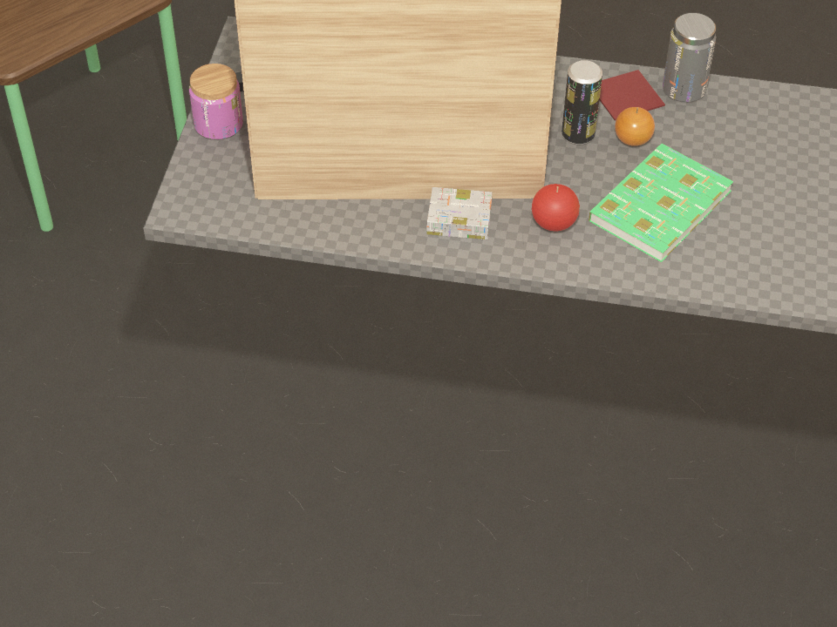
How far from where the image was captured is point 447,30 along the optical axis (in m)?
2.170

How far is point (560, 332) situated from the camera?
11.057ft

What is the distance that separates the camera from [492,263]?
7.667 ft

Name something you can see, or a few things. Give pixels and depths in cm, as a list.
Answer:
- box [459, 212]: 236.3 cm
- jar [689, 57]: 248.9 cm

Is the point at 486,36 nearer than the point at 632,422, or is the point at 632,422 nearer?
the point at 486,36

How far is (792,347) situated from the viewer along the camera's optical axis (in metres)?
3.347

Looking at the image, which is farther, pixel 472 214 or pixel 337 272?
pixel 337 272

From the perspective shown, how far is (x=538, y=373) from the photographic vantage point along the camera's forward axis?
10.822 ft

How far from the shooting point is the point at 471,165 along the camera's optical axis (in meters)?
2.368

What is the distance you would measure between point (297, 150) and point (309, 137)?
0.032 meters

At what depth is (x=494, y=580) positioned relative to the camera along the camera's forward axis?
2979mm

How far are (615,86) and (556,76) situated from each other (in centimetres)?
9.8

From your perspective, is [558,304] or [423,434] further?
[558,304]

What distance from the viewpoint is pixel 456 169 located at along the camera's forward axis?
2375 millimetres

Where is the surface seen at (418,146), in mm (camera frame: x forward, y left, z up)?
(2338, 1, 246)

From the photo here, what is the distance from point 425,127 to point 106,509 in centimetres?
117.9

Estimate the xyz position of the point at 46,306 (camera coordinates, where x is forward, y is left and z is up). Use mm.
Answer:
(3410, 800, 16)

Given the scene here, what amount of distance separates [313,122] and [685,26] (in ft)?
2.045
